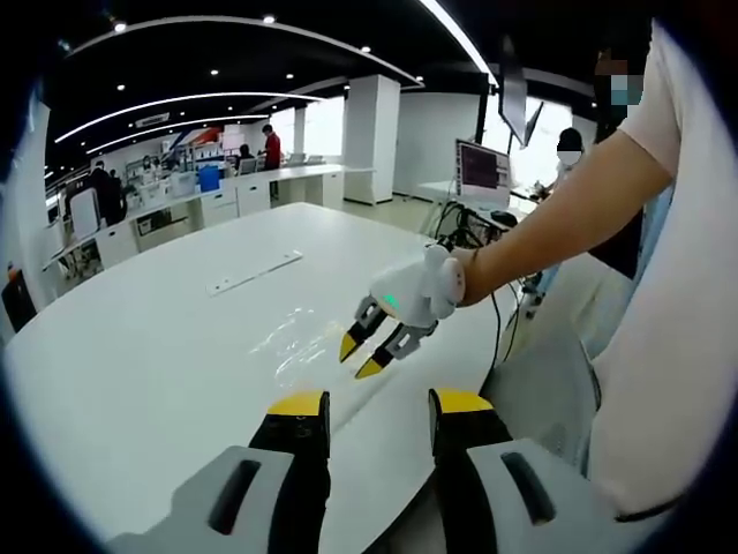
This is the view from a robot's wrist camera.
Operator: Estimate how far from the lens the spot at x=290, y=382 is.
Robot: 13.0 in.
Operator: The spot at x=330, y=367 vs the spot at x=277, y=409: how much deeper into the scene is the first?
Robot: 11.2 in.
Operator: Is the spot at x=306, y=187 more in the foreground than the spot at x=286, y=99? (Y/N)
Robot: Y.
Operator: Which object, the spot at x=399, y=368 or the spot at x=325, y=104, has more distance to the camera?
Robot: The spot at x=325, y=104.
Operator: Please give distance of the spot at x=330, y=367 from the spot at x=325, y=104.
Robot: 238.2 in.
